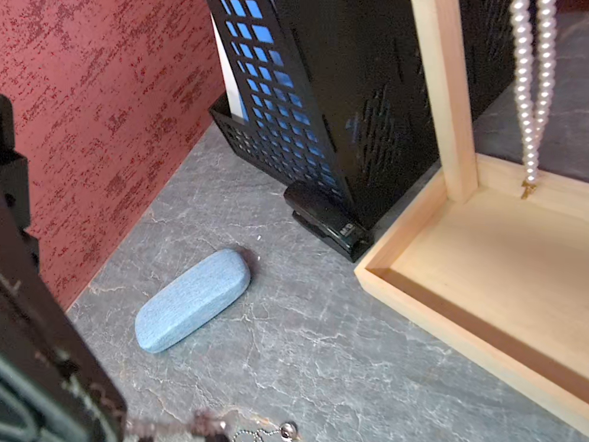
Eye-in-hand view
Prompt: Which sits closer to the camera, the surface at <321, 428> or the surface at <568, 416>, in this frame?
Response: The surface at <568, 416>.

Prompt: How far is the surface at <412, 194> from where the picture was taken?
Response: 47.5 cm.

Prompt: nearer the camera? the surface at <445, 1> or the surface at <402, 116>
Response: The surface at <445, 1>.

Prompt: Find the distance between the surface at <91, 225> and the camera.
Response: 63.4 cm.

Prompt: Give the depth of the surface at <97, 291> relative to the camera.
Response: 56.8 cm.

